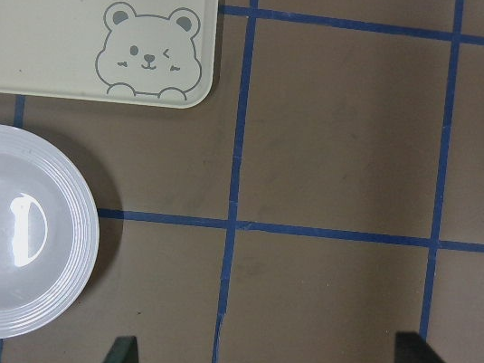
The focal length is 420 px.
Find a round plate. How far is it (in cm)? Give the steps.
Position in the image: (20, 233)
Edges: (20, 129), (20, 333)
Size in the image = 333 − 129 = 204 px
True size ≈ 21.8 cm
Depth = focal length × true size ÷ size in the image = 420 × 21.8 ÷ 204 = 44.9 cm
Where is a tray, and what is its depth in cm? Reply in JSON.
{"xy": [120, 38], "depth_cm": 46.4}
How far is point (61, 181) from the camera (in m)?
0.443
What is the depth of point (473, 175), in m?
0.494
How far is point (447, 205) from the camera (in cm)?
49.4
